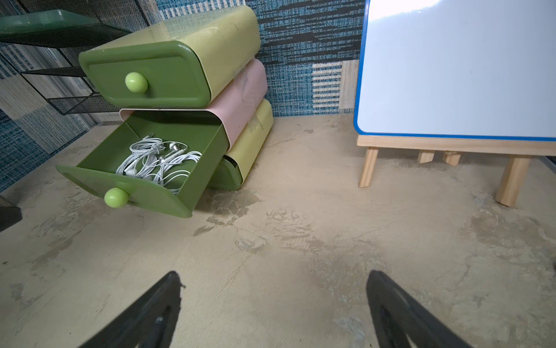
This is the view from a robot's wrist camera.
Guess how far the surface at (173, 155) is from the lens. 32.5 cm
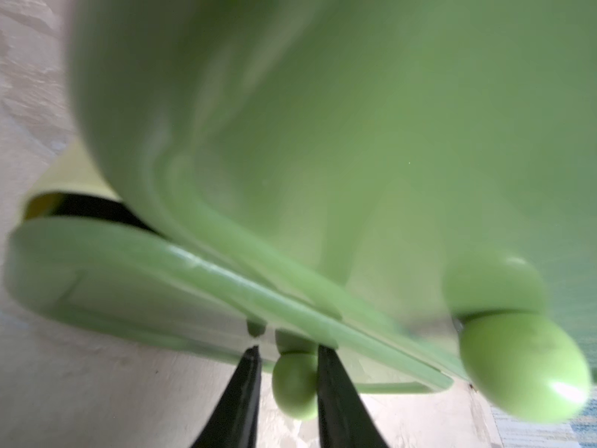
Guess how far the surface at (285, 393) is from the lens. 9.0 cm
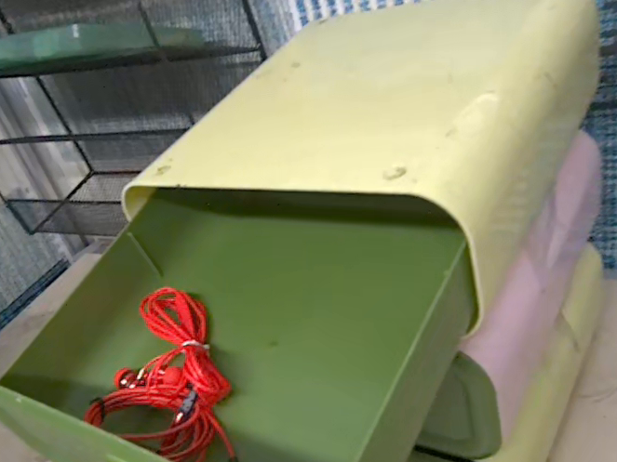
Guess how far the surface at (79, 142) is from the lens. 78.8 cm
